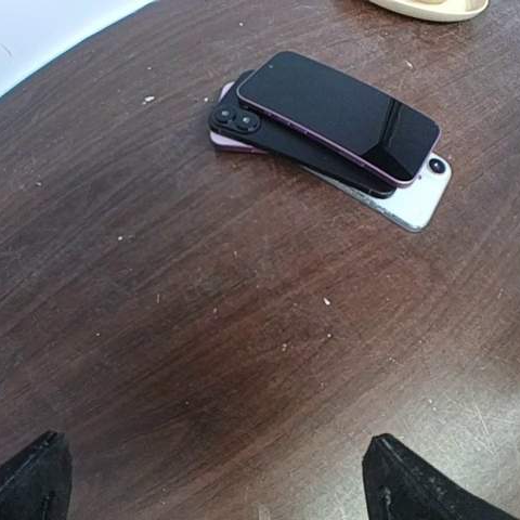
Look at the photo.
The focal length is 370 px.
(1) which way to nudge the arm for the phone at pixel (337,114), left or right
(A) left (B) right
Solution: B
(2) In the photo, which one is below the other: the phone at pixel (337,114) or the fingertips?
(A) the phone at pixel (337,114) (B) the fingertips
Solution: B
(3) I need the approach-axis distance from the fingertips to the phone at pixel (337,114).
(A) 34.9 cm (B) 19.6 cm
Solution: B
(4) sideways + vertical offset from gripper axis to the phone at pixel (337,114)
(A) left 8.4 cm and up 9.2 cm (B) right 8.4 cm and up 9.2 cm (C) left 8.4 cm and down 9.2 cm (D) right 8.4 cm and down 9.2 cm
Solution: B
